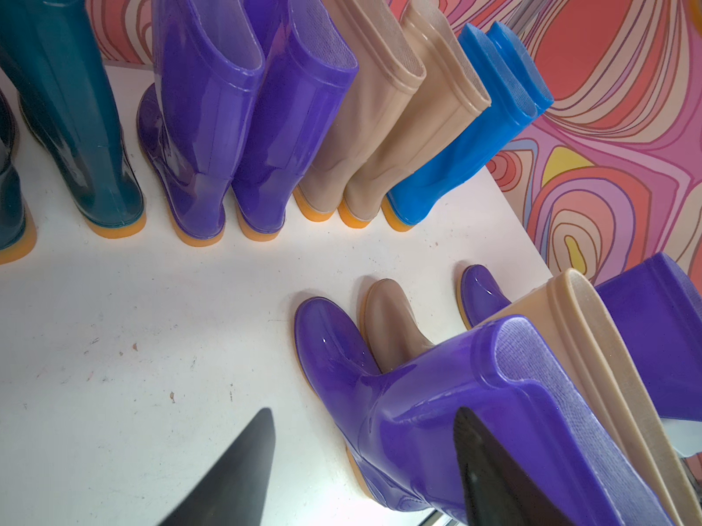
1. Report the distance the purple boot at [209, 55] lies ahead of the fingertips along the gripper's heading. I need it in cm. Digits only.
14.1
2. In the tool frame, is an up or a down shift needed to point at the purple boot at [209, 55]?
up
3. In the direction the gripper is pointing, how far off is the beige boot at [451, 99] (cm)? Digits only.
29.5
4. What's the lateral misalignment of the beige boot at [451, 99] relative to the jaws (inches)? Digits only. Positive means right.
3.8
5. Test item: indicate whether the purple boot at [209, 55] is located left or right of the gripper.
left
